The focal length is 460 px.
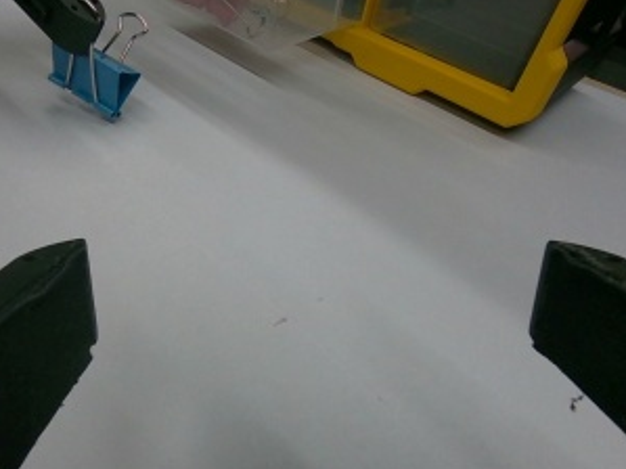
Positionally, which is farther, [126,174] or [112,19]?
[112,19]

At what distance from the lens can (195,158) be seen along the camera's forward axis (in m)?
0.225

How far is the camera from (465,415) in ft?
0.494

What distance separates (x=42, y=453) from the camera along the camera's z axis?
0.378 ft

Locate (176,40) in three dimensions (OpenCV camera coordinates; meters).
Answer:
(-0.101, -0.144, 0.328)

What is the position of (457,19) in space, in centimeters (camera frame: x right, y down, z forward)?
(9.1, -13.6, 29.3)

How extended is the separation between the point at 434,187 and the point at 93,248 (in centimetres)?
17.0

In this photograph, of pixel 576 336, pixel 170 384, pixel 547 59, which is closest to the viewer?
pixel 576 336

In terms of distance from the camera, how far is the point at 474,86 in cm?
29.2

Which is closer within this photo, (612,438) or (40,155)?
(612,438)

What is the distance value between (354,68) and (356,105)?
6.2cm

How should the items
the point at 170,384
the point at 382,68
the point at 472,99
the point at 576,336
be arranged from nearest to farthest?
the point at 576,336, the point at 170,384, the point at 472,99, the point at 382,68

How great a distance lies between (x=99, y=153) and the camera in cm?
21.3

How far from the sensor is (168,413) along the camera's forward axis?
0.130 m

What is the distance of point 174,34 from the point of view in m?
0.336

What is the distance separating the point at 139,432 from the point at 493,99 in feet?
0.878

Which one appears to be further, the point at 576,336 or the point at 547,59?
the point at 547,59

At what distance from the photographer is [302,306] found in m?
0.170

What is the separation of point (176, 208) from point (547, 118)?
0.918 feet

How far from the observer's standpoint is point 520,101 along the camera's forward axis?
0.282 meters

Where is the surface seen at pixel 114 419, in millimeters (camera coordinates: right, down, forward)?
(-57, 53, 125)

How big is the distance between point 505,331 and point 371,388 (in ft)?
0.208

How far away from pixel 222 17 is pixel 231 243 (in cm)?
18.4
